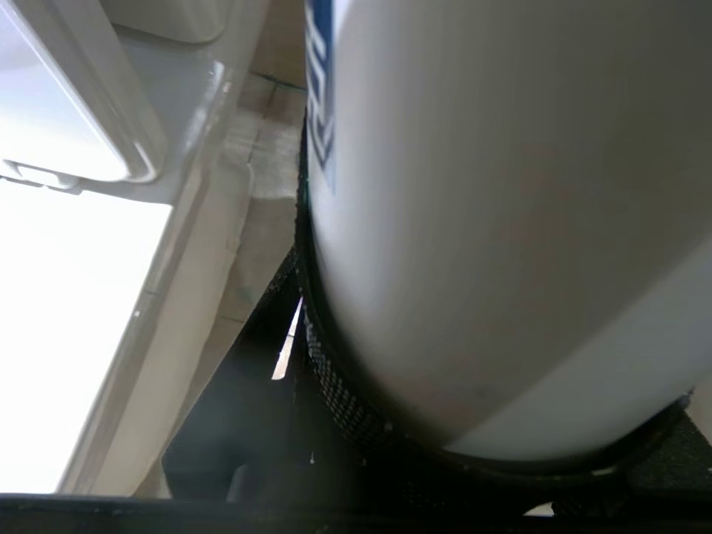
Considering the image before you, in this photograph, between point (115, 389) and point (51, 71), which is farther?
point (115, 389)

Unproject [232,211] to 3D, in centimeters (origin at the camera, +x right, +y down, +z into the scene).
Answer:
(-16.9, -7.6, 66.4)

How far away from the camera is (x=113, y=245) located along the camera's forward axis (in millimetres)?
262

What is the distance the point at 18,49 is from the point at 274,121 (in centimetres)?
60.3

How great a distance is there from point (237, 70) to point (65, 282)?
16.2 centimetres

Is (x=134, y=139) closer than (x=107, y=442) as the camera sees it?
Yes

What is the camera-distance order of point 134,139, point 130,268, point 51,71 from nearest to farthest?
1. point 51,71
2. point 134,139
3. point 130,268

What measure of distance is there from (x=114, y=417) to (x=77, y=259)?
92 mm

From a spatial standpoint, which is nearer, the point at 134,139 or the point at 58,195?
the point at 134,139

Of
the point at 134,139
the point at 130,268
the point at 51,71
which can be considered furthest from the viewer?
the point at 130,268

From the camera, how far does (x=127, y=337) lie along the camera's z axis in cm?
26.0

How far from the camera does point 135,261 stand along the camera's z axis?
262 millimetres

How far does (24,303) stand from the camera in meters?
0.25

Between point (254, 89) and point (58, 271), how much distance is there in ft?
1.88

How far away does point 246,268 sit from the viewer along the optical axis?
2.244 ft

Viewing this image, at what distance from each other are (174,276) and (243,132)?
488 millimetres

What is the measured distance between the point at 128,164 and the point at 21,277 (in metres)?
0.10

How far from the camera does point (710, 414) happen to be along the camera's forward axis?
0.69 m

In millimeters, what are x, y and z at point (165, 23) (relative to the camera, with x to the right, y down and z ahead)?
(-95, -121, 240)

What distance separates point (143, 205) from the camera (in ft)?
0.87

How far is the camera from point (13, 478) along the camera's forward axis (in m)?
0.24

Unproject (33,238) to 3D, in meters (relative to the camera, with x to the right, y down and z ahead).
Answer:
(-0.170, -0.015, 0.259)

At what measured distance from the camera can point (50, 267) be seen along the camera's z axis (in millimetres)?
257
